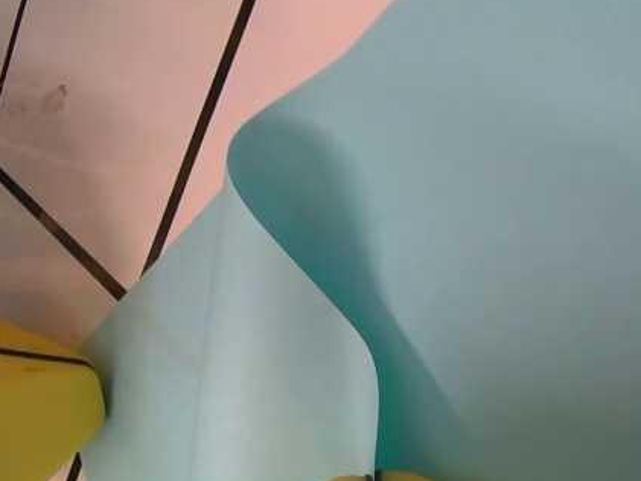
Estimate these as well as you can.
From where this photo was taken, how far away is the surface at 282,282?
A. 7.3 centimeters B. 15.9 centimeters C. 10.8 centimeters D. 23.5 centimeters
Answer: C
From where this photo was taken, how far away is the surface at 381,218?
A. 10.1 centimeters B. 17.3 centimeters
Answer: A
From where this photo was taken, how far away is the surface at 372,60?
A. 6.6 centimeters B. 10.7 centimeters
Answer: B
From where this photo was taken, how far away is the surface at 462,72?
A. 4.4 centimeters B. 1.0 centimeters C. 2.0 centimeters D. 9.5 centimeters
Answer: D
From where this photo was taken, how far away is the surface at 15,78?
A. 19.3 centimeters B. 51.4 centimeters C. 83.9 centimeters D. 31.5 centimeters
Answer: A
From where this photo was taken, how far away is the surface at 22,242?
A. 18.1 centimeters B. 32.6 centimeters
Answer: A
